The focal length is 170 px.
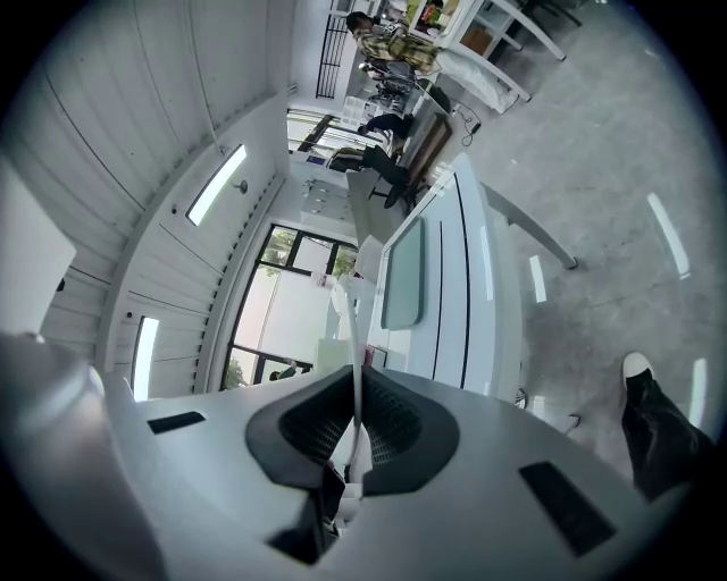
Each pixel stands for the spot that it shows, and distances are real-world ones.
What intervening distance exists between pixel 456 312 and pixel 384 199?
3.131 m

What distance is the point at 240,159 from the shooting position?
162.5 centimetres

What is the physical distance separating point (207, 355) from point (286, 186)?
387.0 cm

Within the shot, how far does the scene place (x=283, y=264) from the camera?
3376 millimetres

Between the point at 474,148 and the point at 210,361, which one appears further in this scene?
the point at 210,361

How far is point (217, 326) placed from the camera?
2416 millimetres

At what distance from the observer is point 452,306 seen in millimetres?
314

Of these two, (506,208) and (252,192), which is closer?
(506,208)

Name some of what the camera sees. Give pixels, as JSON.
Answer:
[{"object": "plate", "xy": [357, 365]}]

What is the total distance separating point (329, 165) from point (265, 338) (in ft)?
13.510

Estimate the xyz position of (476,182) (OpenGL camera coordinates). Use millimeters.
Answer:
(251, 230, -302)

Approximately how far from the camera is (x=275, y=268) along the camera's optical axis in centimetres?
331.6

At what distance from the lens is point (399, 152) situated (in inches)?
118.78

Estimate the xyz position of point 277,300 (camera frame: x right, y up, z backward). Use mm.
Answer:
(-1657, -265, -3183)

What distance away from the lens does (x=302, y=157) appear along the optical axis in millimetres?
3861

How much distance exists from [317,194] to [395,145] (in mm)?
1946

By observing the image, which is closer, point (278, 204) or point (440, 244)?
point (440, 244)

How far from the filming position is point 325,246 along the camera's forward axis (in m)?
3.763
